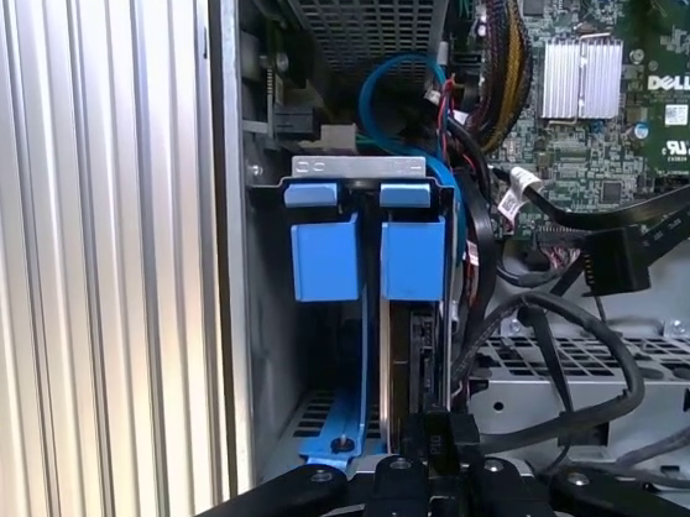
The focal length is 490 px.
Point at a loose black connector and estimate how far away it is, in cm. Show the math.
Pixel: (615, 259)
Edge pixels: (611, 230), (619, 292)
Size in pixels = sqrt((619 - 611)**2 + (292 - 230)**2) = 63 px
Actual size ~ 1.3 cm
Distance = focal length * actual size / size in pixels = 490 * 1.3 / 63 = 10.1 cm
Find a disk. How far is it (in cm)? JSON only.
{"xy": [413, 351], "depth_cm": 17.3}
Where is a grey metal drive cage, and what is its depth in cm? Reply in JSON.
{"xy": [357, 167], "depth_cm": 16.0}
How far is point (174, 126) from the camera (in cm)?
31.2
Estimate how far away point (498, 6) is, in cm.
20.7
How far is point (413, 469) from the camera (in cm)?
11.5
